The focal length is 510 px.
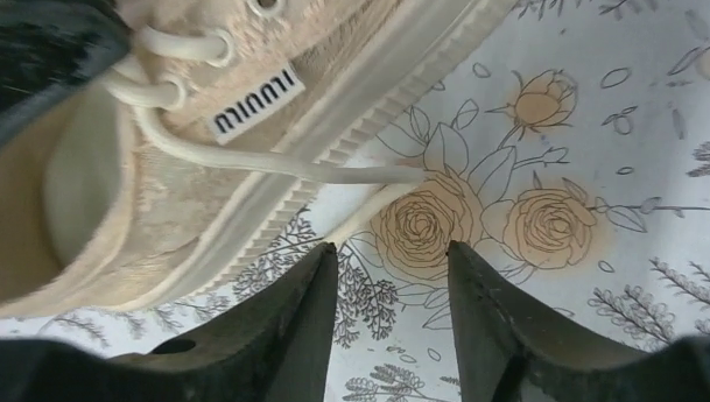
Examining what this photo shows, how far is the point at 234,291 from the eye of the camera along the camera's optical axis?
210 mm

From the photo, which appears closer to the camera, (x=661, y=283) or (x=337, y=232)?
(x=661, y=283)

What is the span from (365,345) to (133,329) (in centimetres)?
11.6

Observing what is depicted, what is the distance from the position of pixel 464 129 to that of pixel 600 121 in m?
0.04

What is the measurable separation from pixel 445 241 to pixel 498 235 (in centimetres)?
1.8

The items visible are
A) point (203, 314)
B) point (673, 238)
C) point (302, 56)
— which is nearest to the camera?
point (302, 56)

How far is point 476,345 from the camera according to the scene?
0.317ft

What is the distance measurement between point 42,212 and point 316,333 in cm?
12.4

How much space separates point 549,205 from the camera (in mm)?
154

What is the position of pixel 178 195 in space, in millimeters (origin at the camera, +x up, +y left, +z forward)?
(2, 45, 133)

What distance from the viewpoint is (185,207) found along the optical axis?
0.447 ft

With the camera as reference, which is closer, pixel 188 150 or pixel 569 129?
pixel 188 150

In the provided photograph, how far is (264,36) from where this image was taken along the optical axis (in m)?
0.12

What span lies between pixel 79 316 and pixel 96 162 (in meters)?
0.11

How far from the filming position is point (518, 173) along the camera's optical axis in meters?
0.16

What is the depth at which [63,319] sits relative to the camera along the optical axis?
25.7 cm

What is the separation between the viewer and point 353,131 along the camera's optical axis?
0.439 feet

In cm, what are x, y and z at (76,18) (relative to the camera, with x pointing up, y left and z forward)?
(3.3, 5.0, 9.3)

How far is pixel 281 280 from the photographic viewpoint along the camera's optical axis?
115 millimetres

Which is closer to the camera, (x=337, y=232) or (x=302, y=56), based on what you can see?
(x=302, y=56)

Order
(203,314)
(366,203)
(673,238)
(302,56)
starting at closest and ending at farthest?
(302,56) < (673,238) < (366,203) < (203,314)

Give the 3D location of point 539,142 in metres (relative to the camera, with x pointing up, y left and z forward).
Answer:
(0.018, -0.057, 0.153)

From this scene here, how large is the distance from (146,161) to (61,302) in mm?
52
